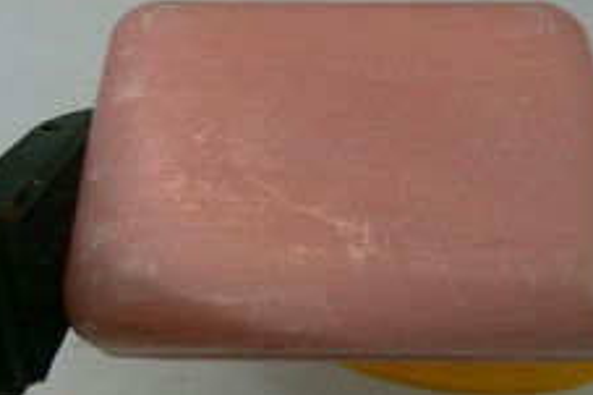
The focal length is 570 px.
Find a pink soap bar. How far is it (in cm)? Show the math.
Location: (359, 189)
Edges: (361, 6), (361, 357)
Apparent span = 357 - 6 = 351 px
Actual span ≈ 4.8 cm
Distance = focal length * actual span / apparent span = 570 * 4.8 / 351 = 7.8 cm
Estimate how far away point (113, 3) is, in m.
0.23
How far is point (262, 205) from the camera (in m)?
0.07
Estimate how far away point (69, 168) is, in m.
0.08
